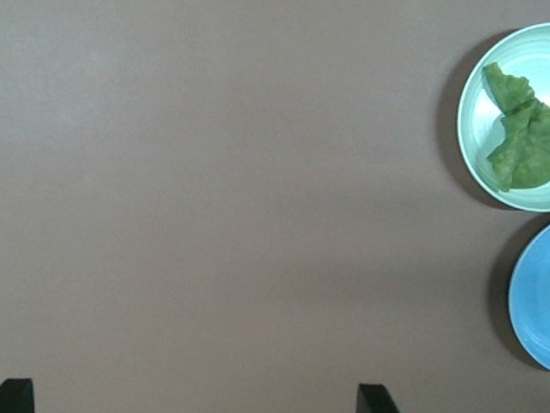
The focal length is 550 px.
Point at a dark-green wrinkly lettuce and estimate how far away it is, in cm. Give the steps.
Location: (526, 157)
Endpoints: (522, 78), (527, 187)
Apparent size = √((527 - 522)² + (187 - 78)²) = 109 px
Actual size ≈ 11.7 cm
Depth = focal length · actual size / apparent size = 550 · 11.7 / 109 = 59.0 cm
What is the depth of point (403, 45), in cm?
58.5
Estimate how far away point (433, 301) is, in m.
0.624
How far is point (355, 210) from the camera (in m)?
0.608
